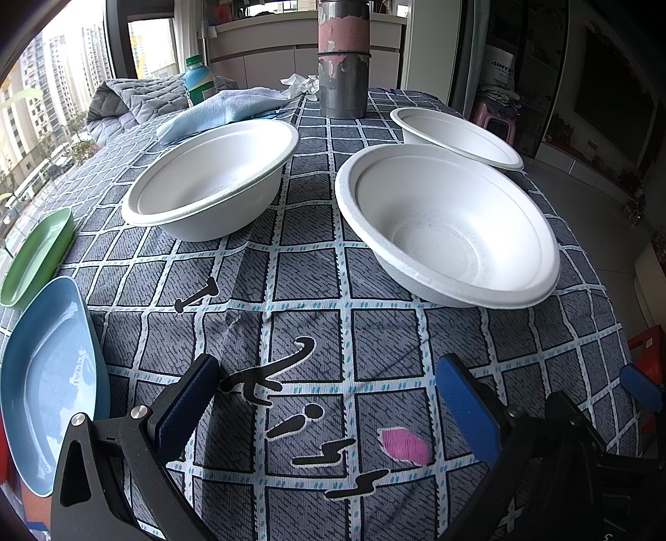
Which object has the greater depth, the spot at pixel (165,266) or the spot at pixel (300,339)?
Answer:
spot at pixel (165,266)
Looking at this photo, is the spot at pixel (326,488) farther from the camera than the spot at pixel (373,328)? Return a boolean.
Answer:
false
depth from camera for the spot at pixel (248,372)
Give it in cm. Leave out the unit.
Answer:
11.7
